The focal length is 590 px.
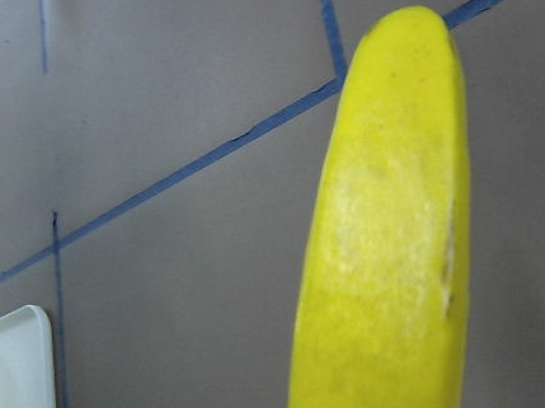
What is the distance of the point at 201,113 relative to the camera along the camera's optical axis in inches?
20.29

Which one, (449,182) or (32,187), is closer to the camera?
(449,182)

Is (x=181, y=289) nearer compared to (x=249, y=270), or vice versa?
(x=249, y=270)

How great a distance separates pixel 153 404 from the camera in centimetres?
52.9

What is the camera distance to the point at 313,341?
13.3 cm

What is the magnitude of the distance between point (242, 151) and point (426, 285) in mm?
350

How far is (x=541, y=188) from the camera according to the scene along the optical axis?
28.3 centimetres

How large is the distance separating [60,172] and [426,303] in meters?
0.679

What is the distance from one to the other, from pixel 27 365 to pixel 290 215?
0.443 m

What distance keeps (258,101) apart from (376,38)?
291 millimetres

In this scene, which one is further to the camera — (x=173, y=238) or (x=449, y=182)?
(x=173, y=238)

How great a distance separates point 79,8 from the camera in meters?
0.737

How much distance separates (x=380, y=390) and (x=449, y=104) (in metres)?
0.073

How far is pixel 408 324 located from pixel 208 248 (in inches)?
14.70

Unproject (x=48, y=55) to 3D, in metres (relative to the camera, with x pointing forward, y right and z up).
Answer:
(0.777, -0.288, 0.193)

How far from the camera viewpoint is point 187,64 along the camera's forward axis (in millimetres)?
541

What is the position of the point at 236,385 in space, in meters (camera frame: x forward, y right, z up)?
(0.446, -0.026, -0.136)

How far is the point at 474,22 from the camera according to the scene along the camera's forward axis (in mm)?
320

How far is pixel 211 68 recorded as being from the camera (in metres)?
0.510

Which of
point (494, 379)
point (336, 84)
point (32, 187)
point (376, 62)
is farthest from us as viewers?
point (32, 187)

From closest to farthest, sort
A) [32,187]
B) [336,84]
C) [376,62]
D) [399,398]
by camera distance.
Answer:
[399,398] < [376,62] < [336,84] < [32,187]

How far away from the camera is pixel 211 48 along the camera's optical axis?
0.513 meters

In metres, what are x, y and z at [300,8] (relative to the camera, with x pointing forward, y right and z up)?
(0.431, 0.021, 0.144)
